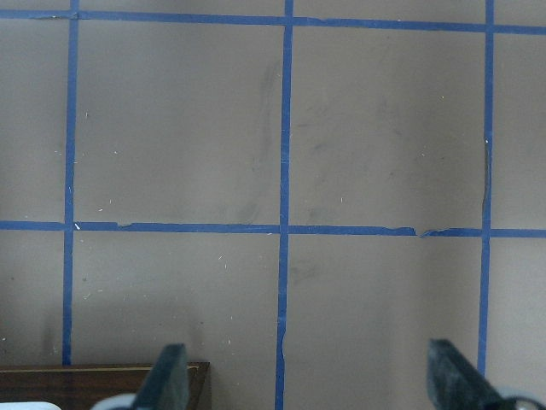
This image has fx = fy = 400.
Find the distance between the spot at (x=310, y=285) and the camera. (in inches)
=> 18.0
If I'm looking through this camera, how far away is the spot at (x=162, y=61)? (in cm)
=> 44.8
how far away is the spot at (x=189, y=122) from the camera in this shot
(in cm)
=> 45.0
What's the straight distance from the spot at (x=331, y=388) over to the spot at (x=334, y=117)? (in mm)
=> 314
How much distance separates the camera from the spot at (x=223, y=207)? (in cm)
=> 45.3
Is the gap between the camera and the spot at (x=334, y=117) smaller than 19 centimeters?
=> No.
